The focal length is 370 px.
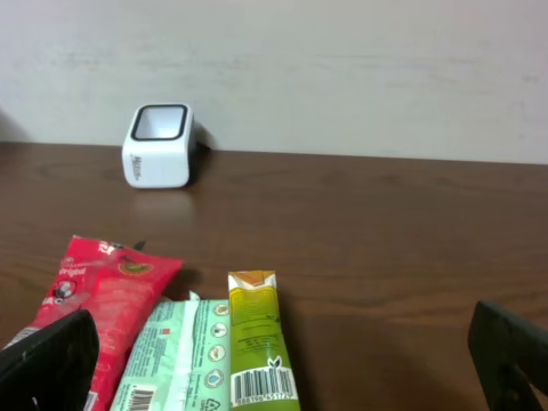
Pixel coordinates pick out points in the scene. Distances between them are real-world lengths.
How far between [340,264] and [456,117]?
334 mm

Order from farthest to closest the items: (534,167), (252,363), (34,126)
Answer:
(34,126) → (534,167) → (252,363)

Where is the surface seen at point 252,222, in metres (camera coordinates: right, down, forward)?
(-0.025, 0.020, 0.443)

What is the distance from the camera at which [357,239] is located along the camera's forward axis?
41.1 cm

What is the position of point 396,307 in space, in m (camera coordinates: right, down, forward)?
(0.108, 0.090, 0.324)

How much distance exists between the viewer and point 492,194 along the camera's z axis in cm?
49.2

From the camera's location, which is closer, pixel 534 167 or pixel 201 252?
pixel 201 252

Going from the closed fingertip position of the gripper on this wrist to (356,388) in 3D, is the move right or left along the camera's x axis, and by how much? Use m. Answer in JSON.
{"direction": "right", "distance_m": 0.058}

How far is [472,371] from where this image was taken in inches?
10.63

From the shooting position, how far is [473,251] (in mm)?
388

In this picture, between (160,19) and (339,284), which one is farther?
(160,19)

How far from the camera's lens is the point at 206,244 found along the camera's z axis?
40.7 centimetres

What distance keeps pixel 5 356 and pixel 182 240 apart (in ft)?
1.142

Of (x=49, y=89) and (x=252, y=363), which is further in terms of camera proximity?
(x=49, y=89)

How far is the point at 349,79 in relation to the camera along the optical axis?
0.545 m

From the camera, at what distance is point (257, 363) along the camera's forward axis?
211 millimetres

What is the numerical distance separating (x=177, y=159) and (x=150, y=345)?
0.279 m

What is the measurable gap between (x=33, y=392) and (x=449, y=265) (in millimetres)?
374

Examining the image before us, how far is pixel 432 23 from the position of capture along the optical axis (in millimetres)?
493

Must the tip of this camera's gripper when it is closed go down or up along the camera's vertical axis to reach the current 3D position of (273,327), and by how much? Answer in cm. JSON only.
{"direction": "down", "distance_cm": 4.3}

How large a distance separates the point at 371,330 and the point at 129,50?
0.525m

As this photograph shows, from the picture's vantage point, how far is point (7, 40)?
0.583 m

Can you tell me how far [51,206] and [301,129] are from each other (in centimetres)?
37.4

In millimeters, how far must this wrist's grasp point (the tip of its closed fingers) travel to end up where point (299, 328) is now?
224

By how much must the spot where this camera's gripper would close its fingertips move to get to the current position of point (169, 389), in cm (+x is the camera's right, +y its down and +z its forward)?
(-6.7, 8.4, 14.2)

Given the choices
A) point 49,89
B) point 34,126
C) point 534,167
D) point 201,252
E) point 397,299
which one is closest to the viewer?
point 397,299

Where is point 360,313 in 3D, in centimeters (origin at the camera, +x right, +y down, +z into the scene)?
(7.5, 9.3, 32.0)
